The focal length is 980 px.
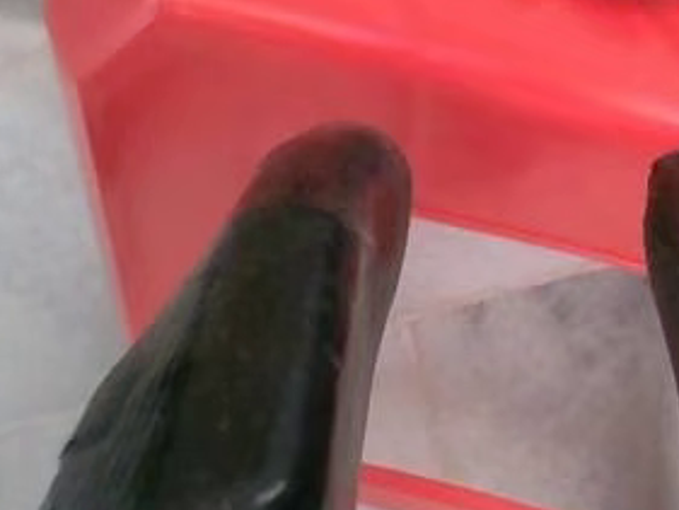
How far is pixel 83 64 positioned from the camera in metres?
0.21

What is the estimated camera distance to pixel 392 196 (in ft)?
0.32

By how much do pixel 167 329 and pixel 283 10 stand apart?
123mm

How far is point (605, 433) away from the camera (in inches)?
24.12

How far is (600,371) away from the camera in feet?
2.06

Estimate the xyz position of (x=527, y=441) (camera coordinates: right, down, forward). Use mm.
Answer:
(117, 114, 613)

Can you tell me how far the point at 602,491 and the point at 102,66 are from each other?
0.48 meters

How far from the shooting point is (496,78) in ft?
0.57

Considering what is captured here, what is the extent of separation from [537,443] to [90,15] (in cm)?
47.7

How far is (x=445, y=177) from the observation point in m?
0.20

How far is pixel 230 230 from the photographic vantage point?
0.245ft

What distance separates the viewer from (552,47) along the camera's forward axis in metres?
0.17

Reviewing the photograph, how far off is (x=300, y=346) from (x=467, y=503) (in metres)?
0.42

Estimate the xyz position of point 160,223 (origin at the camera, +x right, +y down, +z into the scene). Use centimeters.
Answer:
(-4.6, -0.9, 26.5)

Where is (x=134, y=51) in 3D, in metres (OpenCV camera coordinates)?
(-0.040, -0.040, 0.196)

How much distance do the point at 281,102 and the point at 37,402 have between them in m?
0.48

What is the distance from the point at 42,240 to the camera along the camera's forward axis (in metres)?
0.67
